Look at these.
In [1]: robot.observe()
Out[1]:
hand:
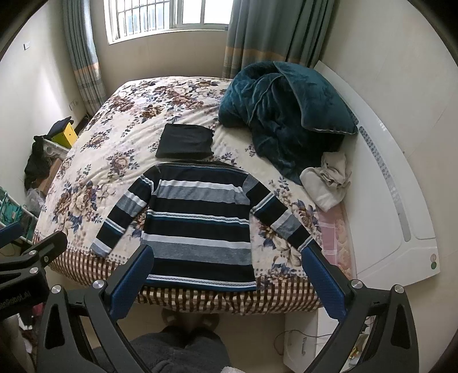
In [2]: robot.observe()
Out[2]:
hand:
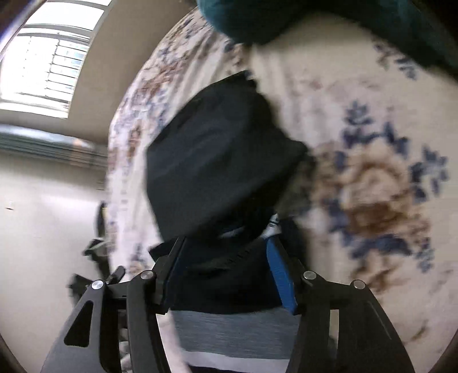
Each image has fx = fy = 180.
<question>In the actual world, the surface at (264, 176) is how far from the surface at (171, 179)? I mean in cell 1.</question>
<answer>around 477 mm</answer>
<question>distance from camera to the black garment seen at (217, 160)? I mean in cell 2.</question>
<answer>around 266 mm</answer>
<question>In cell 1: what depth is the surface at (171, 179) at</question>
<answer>around 830 mm</answer>
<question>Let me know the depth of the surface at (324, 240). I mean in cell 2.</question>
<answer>around 200 mm</answer>
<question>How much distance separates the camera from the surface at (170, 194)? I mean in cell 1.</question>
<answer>around 783 mm</answer>
